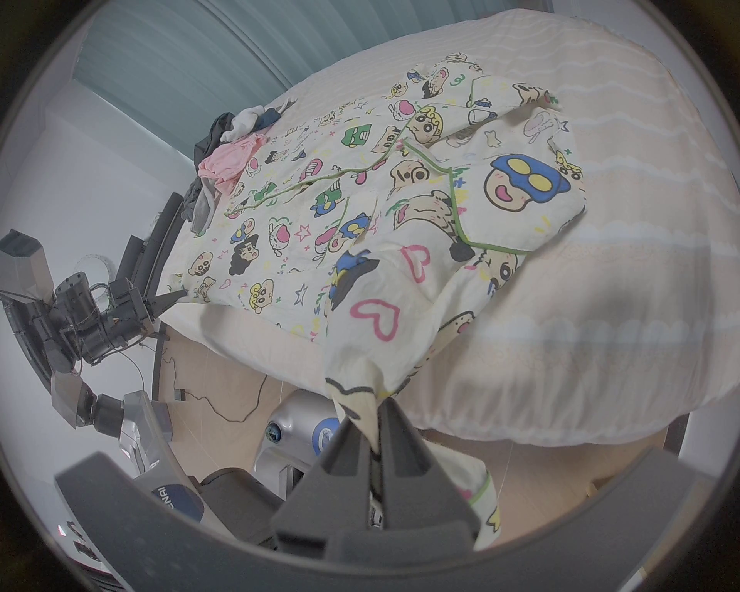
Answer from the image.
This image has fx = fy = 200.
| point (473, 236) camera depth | 10.7 centimeters. |
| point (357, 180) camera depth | 20.4 centimeters. |
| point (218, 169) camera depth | 44.9 centimeters. |
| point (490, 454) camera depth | 40.3 centimeters. |
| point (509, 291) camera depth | 11.6 centimeters. |
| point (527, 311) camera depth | 11.0 centimeters. |
